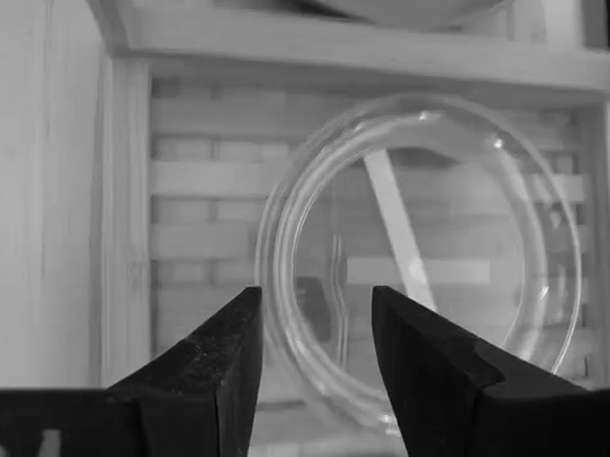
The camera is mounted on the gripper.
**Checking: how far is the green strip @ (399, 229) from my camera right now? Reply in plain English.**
The green strip @ (399, 229) lies at roughly 197 millimeters from the camera.

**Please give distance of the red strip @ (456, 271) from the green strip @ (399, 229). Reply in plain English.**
A straight line from the red strip @ (456, 271) to the green strip @ (399, 229) would be 36 millimeters long.

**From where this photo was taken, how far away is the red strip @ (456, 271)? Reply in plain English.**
The range from the camera to the red strip @ (456, 271) is 204 millimeters.

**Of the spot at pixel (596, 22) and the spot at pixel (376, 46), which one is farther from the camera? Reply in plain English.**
Out of the spot at pixel (376, 46) and the spot at pixel (596, 22), the one further from the camera is the spot at pixel (596, 22).

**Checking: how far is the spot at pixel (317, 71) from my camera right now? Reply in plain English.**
The distance between the camera and the spot at pixel (317, 71) comes out to 172 millimeters.

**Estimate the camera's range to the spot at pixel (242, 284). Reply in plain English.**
From where the picture was taken, the spot at pixel (242, 284) is about 178 millimeters away.

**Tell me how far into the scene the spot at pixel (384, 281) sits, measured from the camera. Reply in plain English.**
In this image, the depth of the spot at pixel (384, 281) is roughly 193 millimeters.

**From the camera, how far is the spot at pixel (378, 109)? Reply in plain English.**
The range from the camera to the spot at pixel (378, 109) is 190 millimeters.

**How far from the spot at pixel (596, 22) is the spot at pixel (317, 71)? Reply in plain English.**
Measured in 3D, the distance from the spot at pixel (317, 71) to the spot at pixel (596, 22) is 185 millimeters.

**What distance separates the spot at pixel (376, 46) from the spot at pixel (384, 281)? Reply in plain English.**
The Euclidean distance from the spot at pixel (376, 46) to the spot at pixel (384, 281) measures 103 millimeters.

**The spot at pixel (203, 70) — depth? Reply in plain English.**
Along the camera's viewing axis, the spot at pixel (203, 70) is 166 millimeters out.

